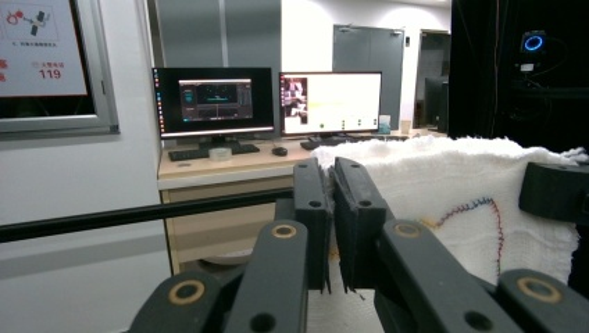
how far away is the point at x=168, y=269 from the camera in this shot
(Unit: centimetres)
126.3 centimetres
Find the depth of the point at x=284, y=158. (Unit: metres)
1.394 metres
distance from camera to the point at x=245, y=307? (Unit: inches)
1.9 inches
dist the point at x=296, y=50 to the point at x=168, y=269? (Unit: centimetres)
366.0 centimetres
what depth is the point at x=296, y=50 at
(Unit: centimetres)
423.1 centimetres
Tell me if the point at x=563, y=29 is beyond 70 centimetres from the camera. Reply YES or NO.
YES
